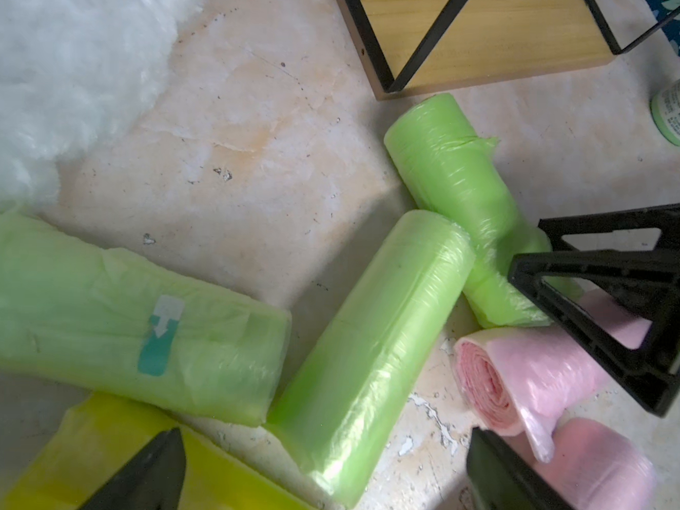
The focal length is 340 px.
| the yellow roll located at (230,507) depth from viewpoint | 12.6cm |
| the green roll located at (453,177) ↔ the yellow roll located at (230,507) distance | 18.1cm |
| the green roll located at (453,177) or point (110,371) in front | Point (110,371) |
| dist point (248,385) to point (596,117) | 39.3cm |
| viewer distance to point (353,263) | 21.6cm |
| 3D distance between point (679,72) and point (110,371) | 61.7cm |
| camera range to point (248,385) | 13.7cm |
